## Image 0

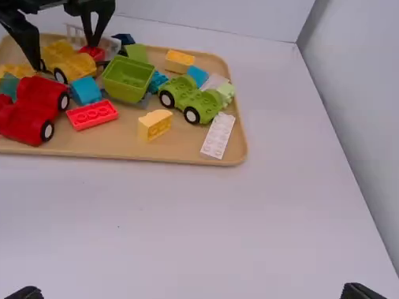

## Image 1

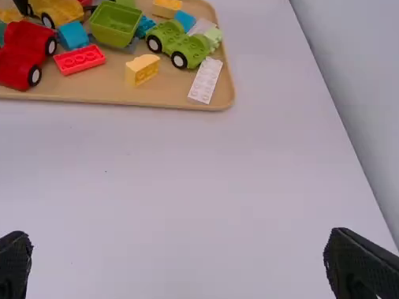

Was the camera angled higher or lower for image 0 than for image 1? Higher.
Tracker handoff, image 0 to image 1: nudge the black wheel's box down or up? Up.
